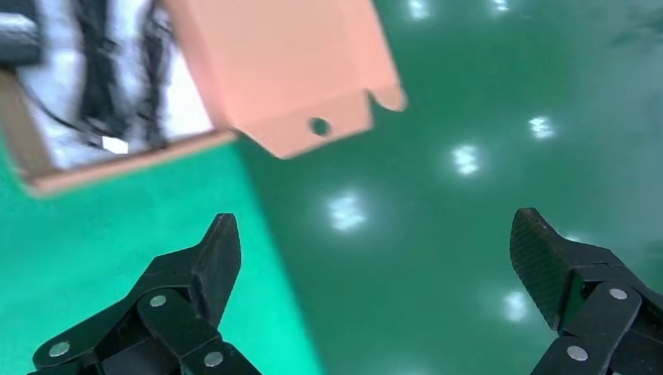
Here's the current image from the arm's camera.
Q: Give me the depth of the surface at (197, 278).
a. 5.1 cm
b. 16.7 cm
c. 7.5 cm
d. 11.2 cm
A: d
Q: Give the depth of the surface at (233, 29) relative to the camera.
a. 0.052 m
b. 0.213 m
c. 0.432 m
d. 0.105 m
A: c
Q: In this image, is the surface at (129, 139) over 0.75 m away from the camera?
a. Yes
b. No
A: b
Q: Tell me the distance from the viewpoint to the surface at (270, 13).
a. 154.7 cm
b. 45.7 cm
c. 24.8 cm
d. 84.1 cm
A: b
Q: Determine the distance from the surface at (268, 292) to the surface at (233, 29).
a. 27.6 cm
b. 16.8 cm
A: a
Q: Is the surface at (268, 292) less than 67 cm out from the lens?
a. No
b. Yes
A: b
